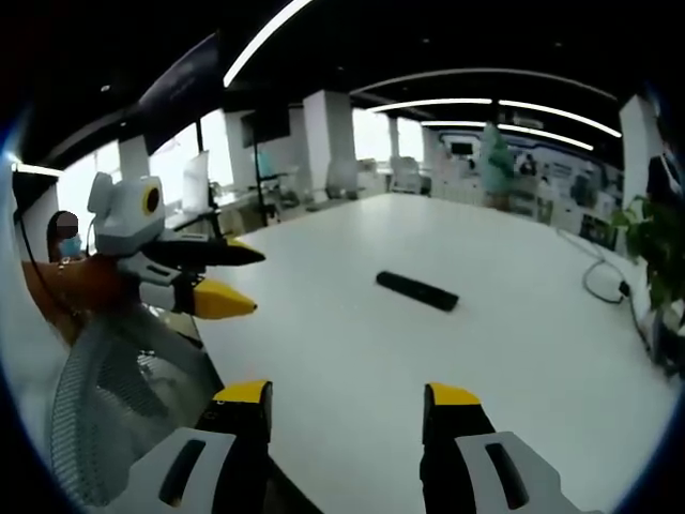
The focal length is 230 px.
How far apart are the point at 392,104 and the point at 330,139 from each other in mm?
1754

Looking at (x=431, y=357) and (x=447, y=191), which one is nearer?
(x=431, y=357)

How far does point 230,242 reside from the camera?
0.220m

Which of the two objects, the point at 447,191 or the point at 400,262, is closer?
the point at 400,262

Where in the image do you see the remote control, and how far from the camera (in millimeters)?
[416, 290], 354 millimeters

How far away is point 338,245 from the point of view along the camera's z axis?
0.572 m

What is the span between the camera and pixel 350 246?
0.560 meters

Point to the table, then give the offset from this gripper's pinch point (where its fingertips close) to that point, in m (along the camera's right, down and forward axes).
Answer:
[353, 353], offset (-0.001, 0.042, 0.137)

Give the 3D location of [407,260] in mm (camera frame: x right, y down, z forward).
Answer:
(133, -28, 470)

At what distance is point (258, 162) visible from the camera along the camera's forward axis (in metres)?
1.719

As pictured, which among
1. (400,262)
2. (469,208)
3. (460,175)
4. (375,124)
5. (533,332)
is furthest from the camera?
(375,124)

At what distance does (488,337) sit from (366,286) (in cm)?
22.0

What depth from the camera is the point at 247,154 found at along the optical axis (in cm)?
287.4

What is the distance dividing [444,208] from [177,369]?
100.4cm

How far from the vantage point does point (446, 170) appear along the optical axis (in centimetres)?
245.5

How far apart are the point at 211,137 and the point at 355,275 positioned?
3.558 meters

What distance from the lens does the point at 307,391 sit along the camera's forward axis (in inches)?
8.67

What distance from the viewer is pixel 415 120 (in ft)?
13.075

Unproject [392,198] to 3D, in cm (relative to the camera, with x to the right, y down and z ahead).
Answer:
(23.8, -37.9, 107.9)
